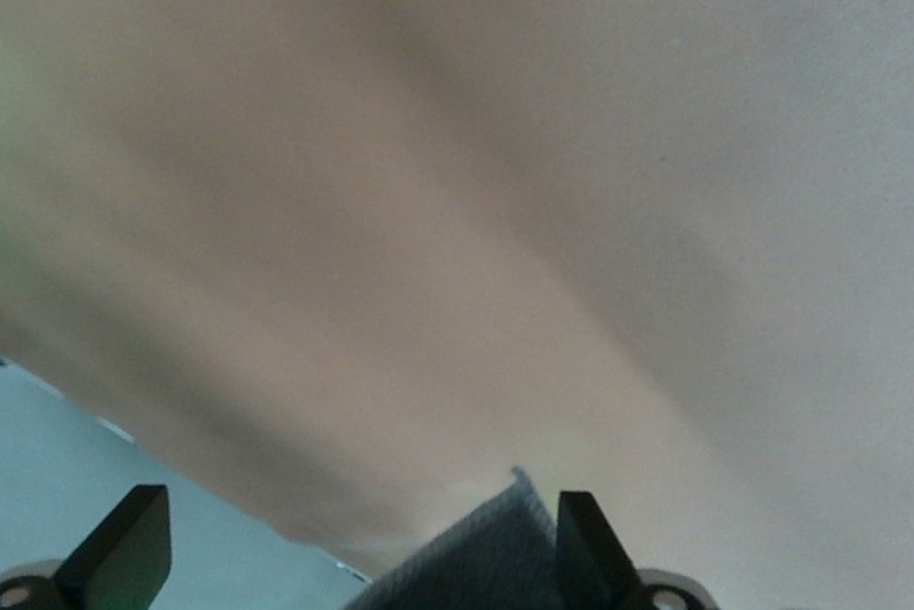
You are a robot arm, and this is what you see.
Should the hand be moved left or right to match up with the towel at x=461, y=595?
I'm going with right.
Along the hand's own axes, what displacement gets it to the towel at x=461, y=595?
The gripper should go 3.2cm to the right, 6.9cm down and 8.5cm forward.
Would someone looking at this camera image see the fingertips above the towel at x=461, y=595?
Yes.
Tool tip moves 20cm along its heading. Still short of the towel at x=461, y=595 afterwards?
No
